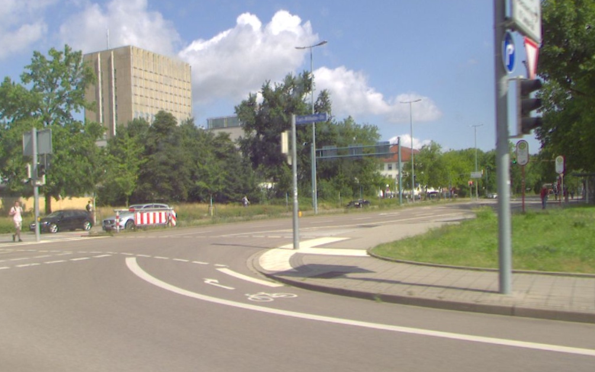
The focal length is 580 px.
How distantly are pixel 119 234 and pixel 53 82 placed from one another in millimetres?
32590

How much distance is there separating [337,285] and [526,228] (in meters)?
10.5

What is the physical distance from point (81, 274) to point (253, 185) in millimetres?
64605

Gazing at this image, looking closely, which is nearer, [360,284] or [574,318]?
[574,318]

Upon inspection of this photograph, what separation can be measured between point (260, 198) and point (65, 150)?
33.6m

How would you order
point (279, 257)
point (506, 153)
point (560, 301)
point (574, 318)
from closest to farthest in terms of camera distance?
point (574, 318) < point (560, 301) < point (506, 153) < point (279, 257)

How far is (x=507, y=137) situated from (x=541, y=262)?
12.2 ft

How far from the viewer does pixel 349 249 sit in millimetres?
15456

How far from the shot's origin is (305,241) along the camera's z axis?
17.4 meters

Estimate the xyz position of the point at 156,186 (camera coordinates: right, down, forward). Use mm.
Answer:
(-16461, 92, 66066)

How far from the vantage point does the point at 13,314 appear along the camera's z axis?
7.78 metres

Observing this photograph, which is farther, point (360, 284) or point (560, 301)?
point (360, 284)

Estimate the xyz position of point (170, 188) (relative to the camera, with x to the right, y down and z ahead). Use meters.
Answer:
(-14.55, 0.31, 65.18)

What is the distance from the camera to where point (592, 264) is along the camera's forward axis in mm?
11408

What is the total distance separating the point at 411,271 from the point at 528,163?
20126 mm

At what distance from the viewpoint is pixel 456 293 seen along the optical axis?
9.33 metres

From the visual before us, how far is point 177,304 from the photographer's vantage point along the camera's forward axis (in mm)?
8738

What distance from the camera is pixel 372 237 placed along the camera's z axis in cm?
1828

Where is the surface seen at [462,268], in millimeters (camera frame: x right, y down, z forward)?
(3197, 1564, 11679)

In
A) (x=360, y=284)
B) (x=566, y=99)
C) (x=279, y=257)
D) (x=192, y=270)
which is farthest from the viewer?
(x=566, y=99)

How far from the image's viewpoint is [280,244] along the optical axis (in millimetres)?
16821

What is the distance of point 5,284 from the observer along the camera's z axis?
10557 mm

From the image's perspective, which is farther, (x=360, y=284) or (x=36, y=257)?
(x=36, y=257)
